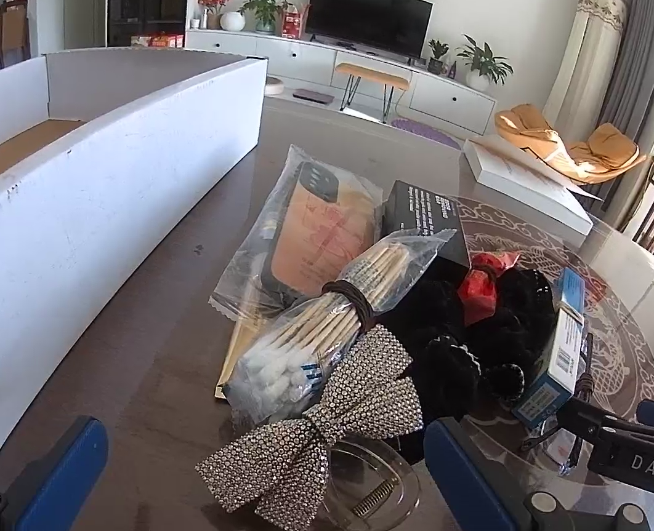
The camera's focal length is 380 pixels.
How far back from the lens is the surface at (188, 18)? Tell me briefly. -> Maybe 2.446m.
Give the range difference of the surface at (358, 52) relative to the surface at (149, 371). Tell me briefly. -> About 2.317m further away.
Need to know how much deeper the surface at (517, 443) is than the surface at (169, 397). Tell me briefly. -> by 0.026m
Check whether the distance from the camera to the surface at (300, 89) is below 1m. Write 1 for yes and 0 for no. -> 0
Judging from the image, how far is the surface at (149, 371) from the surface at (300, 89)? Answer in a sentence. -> I get 2.837m.
